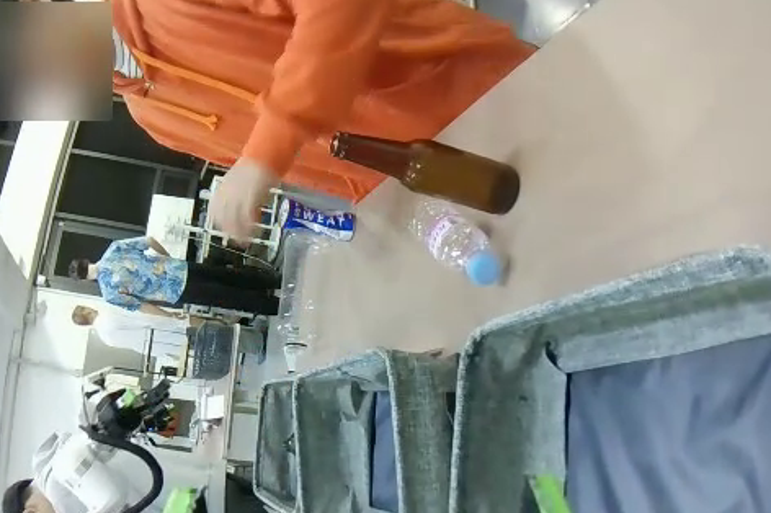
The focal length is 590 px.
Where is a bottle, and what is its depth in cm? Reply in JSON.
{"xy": [448, 173], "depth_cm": 54.3}
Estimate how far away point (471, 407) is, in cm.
46.3
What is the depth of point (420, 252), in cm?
77.1
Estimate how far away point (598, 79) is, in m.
0.468
